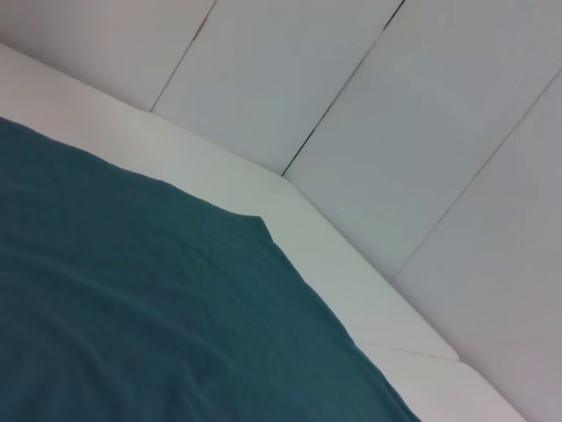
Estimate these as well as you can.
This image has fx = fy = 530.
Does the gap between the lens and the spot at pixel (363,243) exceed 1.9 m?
no

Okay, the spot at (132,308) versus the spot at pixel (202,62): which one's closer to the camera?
spot at (132,308)

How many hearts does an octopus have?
An octopus has three hearts.

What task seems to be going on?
Possibly handling or spreading out a piece of cloth, though no clear action is visible.

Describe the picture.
A dark teal cloth lies on a white surface, next to pale panels with dark seams, all seen at a tilt.

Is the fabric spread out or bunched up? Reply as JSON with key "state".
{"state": "spread out"}

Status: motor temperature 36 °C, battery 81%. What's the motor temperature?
36 °C

